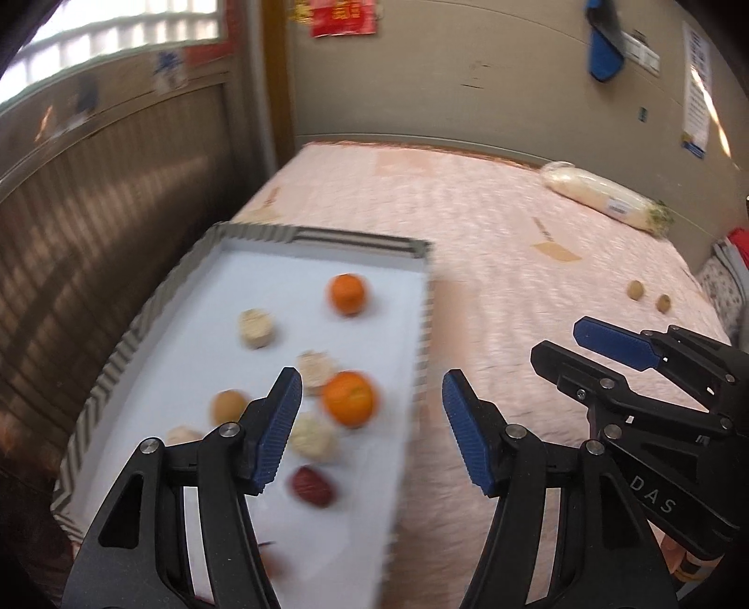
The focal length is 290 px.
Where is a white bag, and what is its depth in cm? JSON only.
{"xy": [583, 187], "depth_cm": 38.2}
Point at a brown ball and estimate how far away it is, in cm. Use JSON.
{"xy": [227, 404], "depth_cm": 15.1}
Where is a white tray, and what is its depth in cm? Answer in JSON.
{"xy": [183, 347], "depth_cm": 20.4}
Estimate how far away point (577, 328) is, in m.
0.135
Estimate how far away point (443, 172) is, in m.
0.450
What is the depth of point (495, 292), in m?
0.253
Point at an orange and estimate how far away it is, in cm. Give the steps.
Position in the image: (349, 398)
Opposite edges: (330, 379), (369, 418)
Size in pixels = sqrt((369 - 330)^2 + (418 - 379)^2) = 55 px
True size: about 3.1 cm
Distance = focal length * true size / size in pixels = 290 * 3.1 / 55 = 16.3 cm
